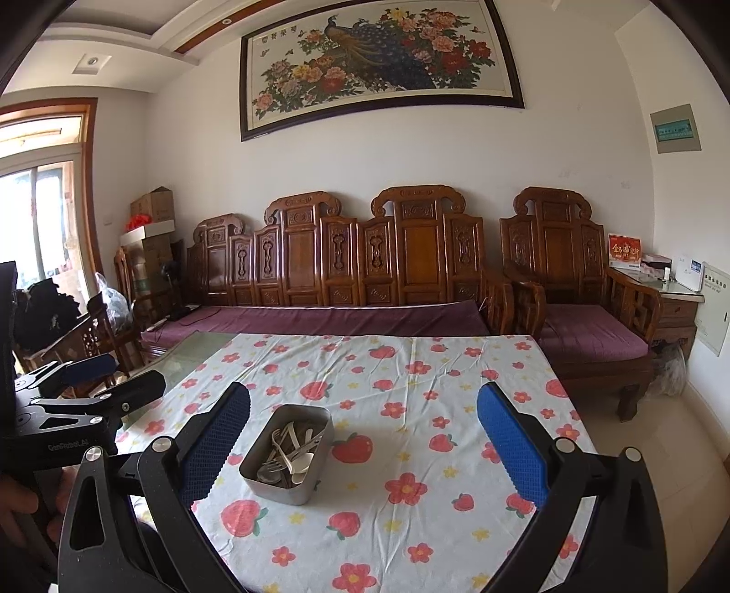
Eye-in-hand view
I need the actual distance from point [123, 281] to point [533, 198], not the on-screen one. I need it in m.
Answer:
2.79 m
How much distance separates the camera from point [533, 198]? I need it in m.
Answer:
1.26 m
Give me the range from the camera to point [369, 497]. I need it in m.
Answer:
0.38 m
Measure the straight-line distance from point [350, 296] to point [369, 497]. I need it in m.
Answer:
1.29 m
From where this photo was taken, how far away is point [227, 421]? I need it in m.
Answer:
0.09 m
what is distance between point [552, 188] and point [227, 421]
I need it in m.
Answer:
1.74 m
